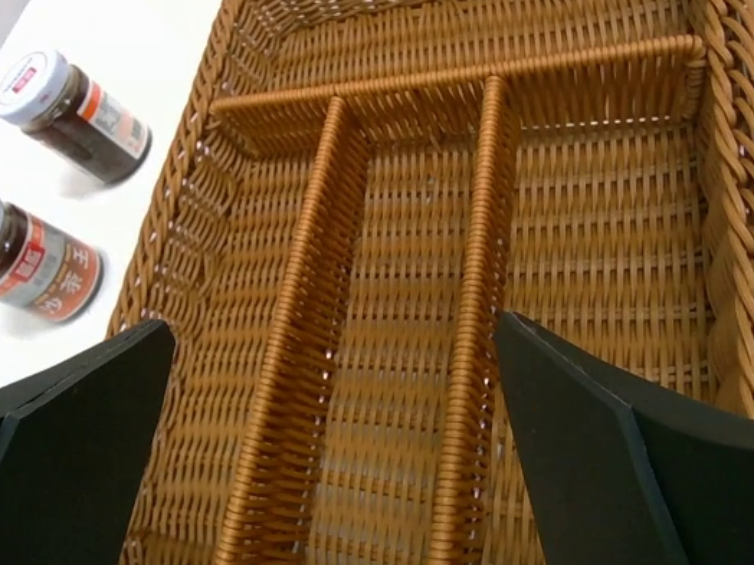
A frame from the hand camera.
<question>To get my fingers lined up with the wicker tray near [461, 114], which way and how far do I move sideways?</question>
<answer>Right: 2.5 inches</answer>
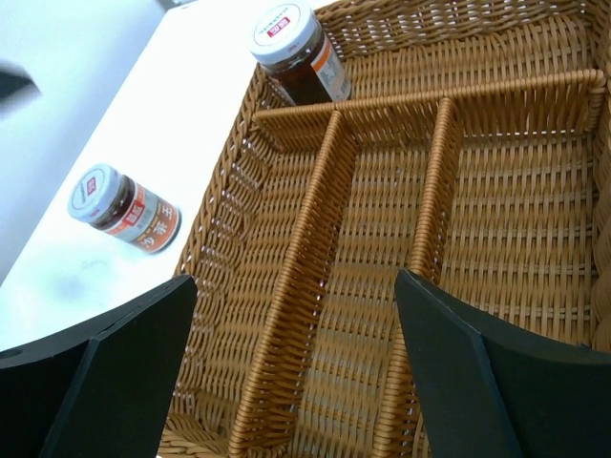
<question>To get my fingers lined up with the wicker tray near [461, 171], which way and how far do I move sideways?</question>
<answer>Right: 4.8 inches</answer>
